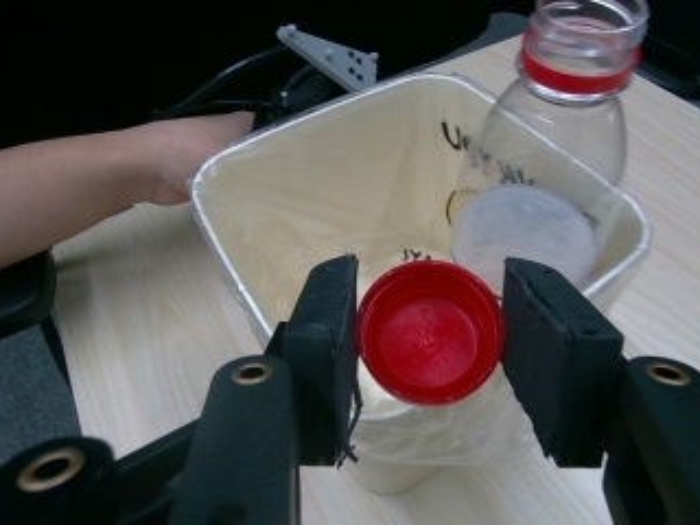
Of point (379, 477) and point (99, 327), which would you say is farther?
point (99, 327)

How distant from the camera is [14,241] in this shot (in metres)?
0.307

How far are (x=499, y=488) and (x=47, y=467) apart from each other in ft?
0.831

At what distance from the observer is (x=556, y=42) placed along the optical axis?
11.9 cm

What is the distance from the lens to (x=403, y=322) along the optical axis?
3.92 inches

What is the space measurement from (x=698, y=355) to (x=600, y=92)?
257 millimetres

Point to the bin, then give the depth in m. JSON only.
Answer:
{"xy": [287, 206], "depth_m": 0.274}

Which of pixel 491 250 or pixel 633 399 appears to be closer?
pixel 633 399

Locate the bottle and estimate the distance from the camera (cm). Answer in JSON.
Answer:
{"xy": [565, 121], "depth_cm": 13.3}

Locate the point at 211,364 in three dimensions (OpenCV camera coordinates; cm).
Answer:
(-9.2, 6.8, 32.7)

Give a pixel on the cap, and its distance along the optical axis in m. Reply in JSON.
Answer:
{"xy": [429, 331], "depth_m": 0.098}

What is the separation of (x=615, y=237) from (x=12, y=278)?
0.363 meters

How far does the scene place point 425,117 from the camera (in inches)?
10.91

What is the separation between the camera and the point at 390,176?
0.302 meters

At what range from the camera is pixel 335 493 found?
0.268m

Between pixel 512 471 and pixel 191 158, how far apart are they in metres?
0.271

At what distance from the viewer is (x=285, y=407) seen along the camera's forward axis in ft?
0.208

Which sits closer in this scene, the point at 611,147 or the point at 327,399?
the point at 327,399

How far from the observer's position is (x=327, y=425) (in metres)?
0.077

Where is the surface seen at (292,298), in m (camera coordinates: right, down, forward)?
(-0.038, 0.024, 0.323)
